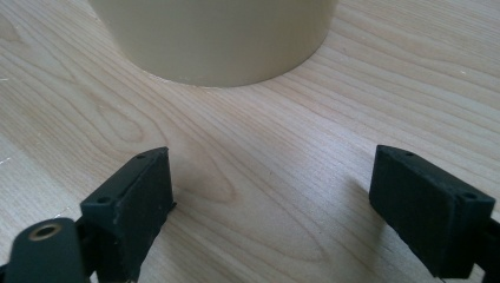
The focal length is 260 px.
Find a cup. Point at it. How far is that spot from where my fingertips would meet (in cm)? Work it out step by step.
Where the fingertips would meet: at (269, 156), depth ≈ 11.2 cm
Cup: at (202, 43), depth ≈ 10.5 cm
Forward = object depth - fingertip depth = 10.5 - 11.2 = -0.7 cm
Right of the fingertips ≈ -2.8 cm
Down from the fingertips ≈ -4.7 cm
Total distance = sqrt(forward^2 + right^2 + down^2) = sqrt((-0.7)^2 + (-2.8)^2 + (-4.7)^2) = 5.5 cm
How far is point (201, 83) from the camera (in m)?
0.13
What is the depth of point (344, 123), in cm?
11.9
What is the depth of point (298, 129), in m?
0.12
